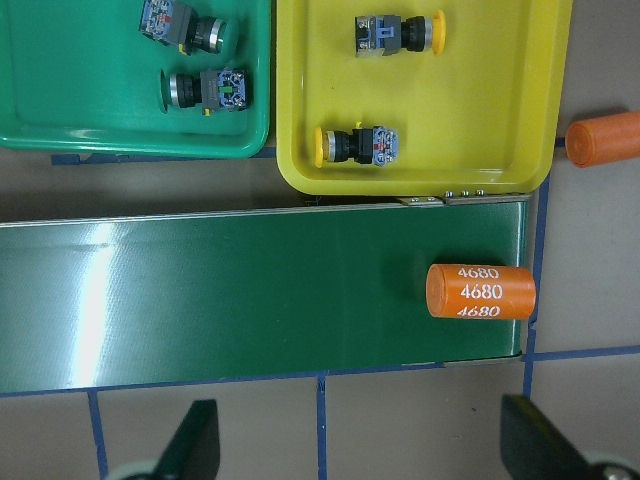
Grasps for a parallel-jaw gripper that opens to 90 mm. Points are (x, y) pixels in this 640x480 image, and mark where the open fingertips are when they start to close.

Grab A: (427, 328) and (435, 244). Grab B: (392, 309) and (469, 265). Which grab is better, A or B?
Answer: A

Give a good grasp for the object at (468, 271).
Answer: [[472, 321], [482, 253]]

